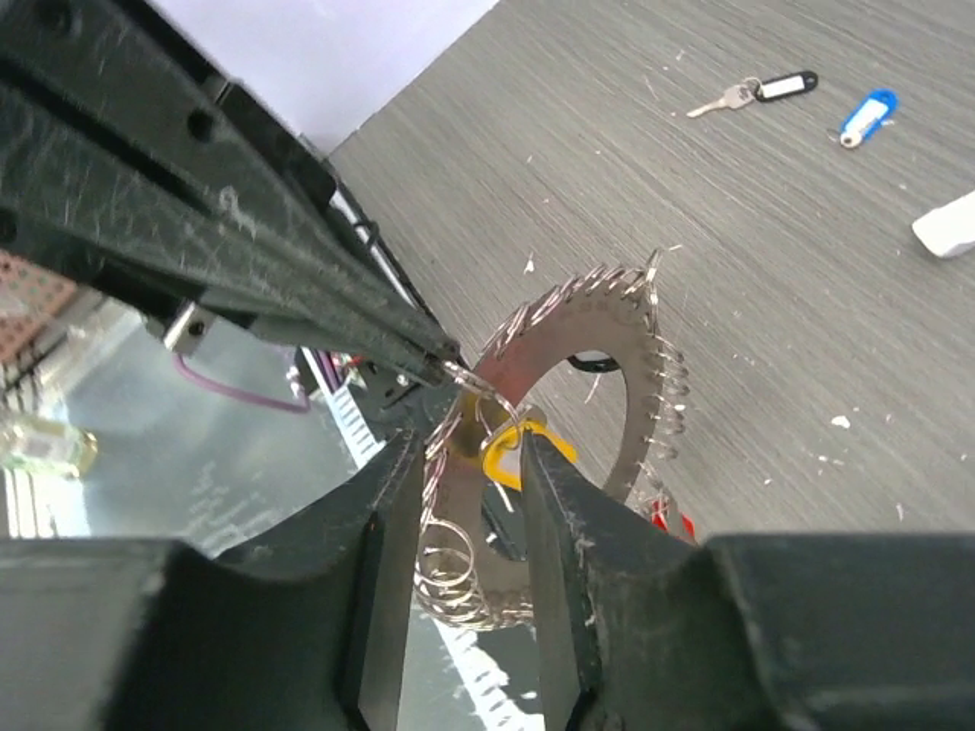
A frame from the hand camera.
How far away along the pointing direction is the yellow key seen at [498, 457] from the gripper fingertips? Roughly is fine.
17 mm
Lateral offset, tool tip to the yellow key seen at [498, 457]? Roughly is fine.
Right by 8 mm
